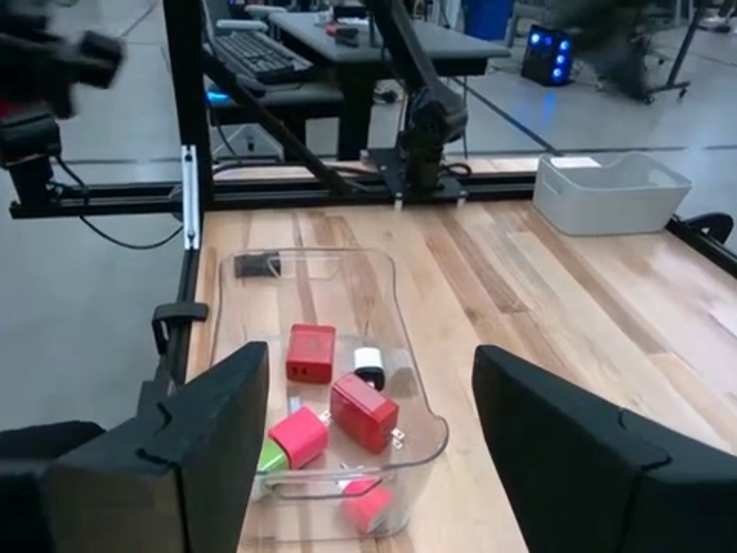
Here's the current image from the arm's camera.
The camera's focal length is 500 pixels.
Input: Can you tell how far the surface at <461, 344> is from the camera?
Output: around 56.7 cm
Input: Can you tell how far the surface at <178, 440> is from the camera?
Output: around 6.2 cm
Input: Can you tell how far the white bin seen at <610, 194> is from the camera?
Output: around 75.4 cm
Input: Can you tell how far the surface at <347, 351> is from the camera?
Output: around 54.3 cm
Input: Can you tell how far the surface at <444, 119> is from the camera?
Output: around 75.8 cm
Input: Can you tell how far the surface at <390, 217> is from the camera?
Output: around 80.4 cm
